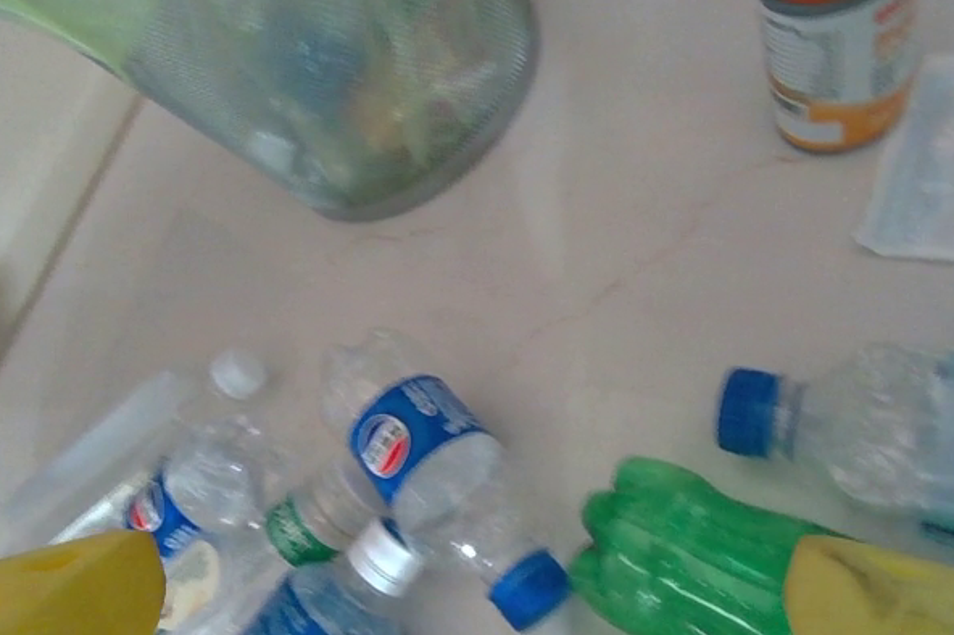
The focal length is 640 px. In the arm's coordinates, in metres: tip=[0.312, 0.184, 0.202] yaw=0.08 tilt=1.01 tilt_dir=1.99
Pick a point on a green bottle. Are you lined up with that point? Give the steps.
Green bottle: at (687, 572)
Going straight down, the gripper lands at: (675, 611)
Error right in the picture ≈ 0.006 m
Error up in the picture ≈ 0.011 m
Picture right, in the arm's axes = (cos(yaw), sin(yaw)) = (cos(0.08), sin(0.08)) = (0.997, 0.080)
Picture up, in the arm's axes = (-sin(yaw), cos(yaw)) = (-0.080, 0.997)
Move = error right × picture right + error up × picture up = 0.006 × (0.997, 0.080) + 0.011 × (-0.080, 0.997) = (0.005, 0.011) m
Goal = tip + move = (0.312, 0.184) + (0.005, 0.011) = (0.317, 0.195) m
Length of the move = √(0.005² + 0.011²) = 0.012 m
Lined up (within 0.02 m)? 0.012 < 0.02, so yes
